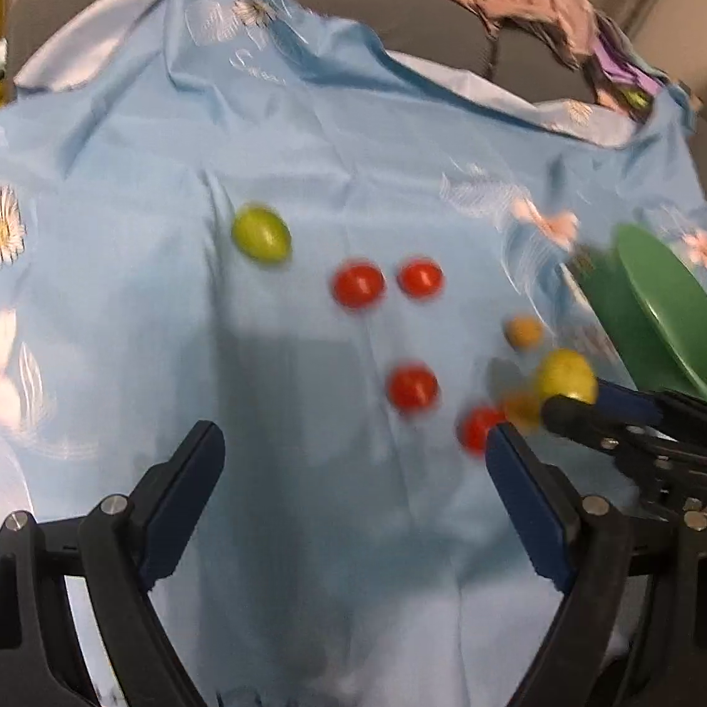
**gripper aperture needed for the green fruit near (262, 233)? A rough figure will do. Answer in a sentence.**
My estimate is 4 cm.

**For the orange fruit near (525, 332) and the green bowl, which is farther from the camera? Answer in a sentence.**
The green bowl lies farther out.

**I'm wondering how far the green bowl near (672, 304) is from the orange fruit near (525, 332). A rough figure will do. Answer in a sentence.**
I get 26 cm.

